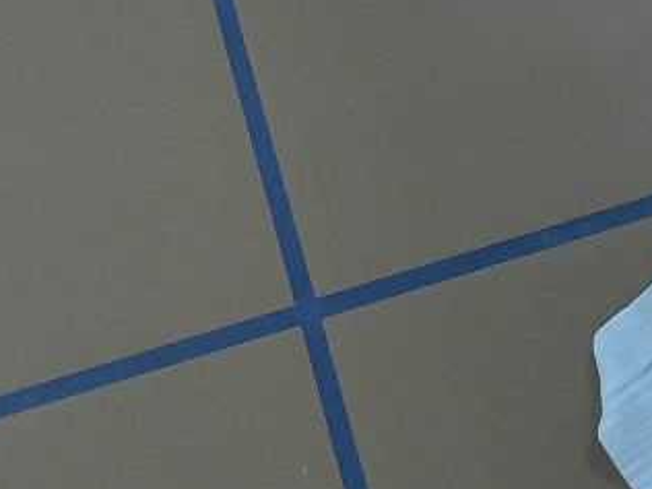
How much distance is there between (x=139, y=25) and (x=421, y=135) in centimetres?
15.9

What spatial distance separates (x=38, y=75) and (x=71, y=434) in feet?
0.596

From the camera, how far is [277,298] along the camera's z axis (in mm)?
457

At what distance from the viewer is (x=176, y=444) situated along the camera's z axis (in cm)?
44.6

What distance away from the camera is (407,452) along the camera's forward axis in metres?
0.432

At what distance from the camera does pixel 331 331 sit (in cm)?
45.0

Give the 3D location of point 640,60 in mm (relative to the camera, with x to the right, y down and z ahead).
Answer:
(157, -92, 464)

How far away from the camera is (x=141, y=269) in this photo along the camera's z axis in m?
0.468

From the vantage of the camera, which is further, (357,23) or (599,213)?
(357,23)

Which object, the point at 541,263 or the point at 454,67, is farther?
the point at 454,67

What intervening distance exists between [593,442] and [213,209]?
208 mm

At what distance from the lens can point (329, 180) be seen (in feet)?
1.536

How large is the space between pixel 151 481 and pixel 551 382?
184mm

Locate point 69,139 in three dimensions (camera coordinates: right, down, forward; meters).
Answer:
(-0.128, -0.053, 0.490)

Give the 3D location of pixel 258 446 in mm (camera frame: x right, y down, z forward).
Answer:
(-29, 90, 441)

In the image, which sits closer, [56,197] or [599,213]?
[599,213]

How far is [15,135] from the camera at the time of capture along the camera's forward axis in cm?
49.4

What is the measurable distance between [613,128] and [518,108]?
47 millimetres

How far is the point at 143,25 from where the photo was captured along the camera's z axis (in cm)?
50.1

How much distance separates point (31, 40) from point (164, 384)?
0.194 metres

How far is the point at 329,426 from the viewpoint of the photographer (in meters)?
0.439
